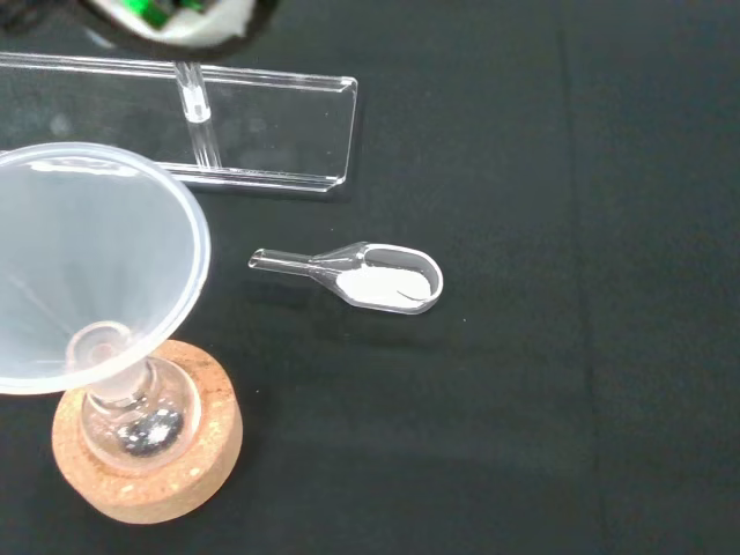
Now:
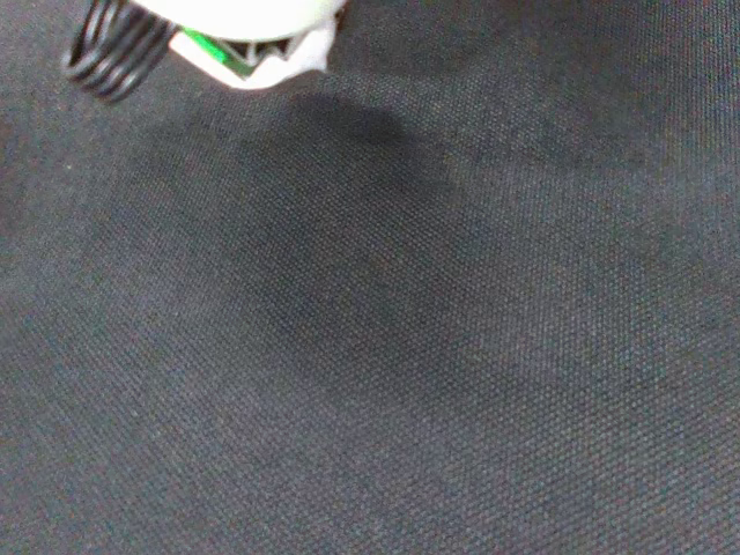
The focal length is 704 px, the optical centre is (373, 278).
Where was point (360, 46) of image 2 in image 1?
[394, 338]
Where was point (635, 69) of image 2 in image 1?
[490, 351]
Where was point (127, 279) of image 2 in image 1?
[329, 432]
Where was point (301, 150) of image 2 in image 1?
[380, 382]
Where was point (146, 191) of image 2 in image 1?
[327, 398]
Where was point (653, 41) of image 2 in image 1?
[496, 340]
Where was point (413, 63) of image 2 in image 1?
[415, 346]
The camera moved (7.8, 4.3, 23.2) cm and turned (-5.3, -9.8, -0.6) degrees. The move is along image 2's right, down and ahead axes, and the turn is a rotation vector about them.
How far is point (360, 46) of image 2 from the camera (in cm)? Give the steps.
Same point in image 1: (394, 338)
Lens distortion: small
With the camera's turn undone = (394, 338) rotated by (5.3, 9.8, 0.6) degrees = (516, 274)
Disparity in y = 274 − 46 = 228 px
Pixels from centre = 274 − 278 = -4 px
Depth = (focal length × move down − pixels from centre × move ahead) ÷ disparity = (704 × 4.3 − (-4) × 23.2) ÷ 228 = (3027.2 − (-92.8)) ÷ 228 = 3120 ÷ 228 = 13.7 cm
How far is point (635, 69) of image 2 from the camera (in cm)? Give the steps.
Same point in image 1: (490, 351)
Lens distortion: small
With the camera's turn undone = (490, 351) rotated by (5.3, 9.8, 0.6) degrees = (617, 289)
Disparity in y = 289 − 69 = 220 px
Pixels from centre = 289 − 278 = 11 px
Depth = (focal length × move down − pixels from centre × move ahead) ÷ disparity = (704 × 4.3 − 11 × 23.2) ÷ 220 = (3027.2 − 255.2) ÷ 220 = 2772 ÷ 220 = 12.6 cm
